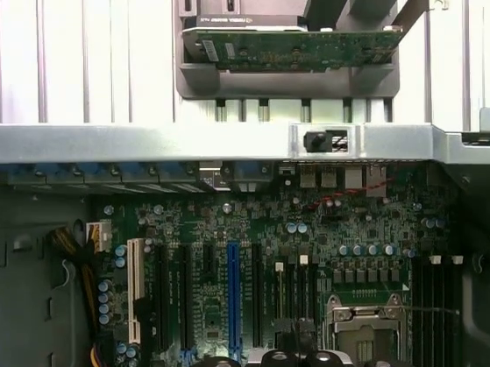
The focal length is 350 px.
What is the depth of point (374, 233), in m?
0.307
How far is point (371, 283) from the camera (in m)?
0.308
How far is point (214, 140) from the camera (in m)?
0.150
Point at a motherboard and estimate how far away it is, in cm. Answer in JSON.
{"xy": [210, 273], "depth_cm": 29.6}
